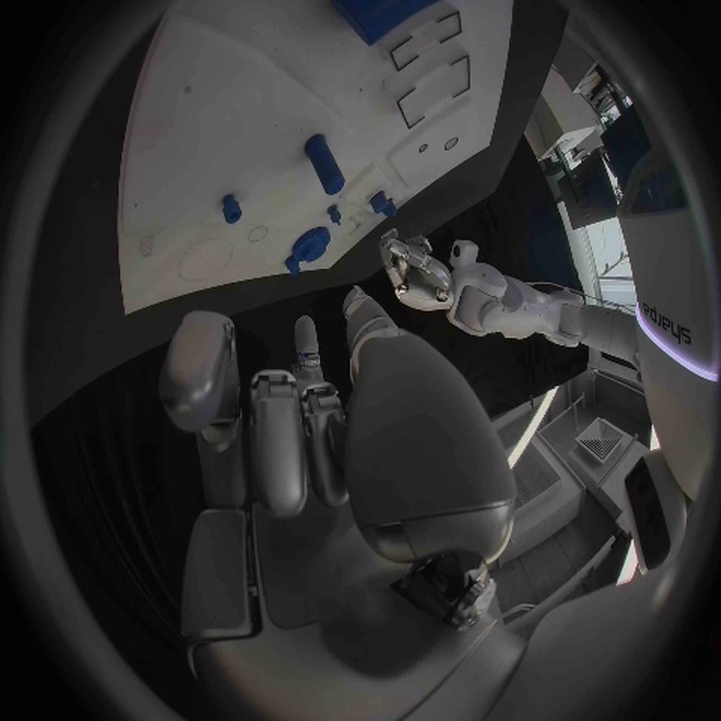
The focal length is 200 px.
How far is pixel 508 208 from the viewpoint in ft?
3.065

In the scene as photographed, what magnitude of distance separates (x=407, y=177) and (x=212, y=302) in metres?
0.329

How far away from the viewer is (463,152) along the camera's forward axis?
223 mm

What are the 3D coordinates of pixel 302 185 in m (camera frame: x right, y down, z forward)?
(-0.049, -0.131, 0.158)

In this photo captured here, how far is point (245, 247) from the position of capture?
0.205 metres

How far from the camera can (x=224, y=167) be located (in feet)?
0.302

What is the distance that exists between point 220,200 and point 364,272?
0.630 meters

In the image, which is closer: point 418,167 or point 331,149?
point 331,149

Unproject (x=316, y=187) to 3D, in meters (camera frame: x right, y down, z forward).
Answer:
(-0.039, -0.137, 0.169)

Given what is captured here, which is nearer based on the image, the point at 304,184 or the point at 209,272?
the point at 304,184

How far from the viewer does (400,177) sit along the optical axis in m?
0.238

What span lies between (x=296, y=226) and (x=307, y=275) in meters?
0.192

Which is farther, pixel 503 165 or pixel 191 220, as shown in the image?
pixel 503 165

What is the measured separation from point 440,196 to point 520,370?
1.177 m

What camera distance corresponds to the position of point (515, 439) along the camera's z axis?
1785 millimetres

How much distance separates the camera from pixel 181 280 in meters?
0.166

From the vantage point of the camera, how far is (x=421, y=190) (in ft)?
0.995

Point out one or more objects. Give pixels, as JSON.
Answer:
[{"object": "bright window", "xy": [619, 248]}, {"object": "grille", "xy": [597, 439]}]
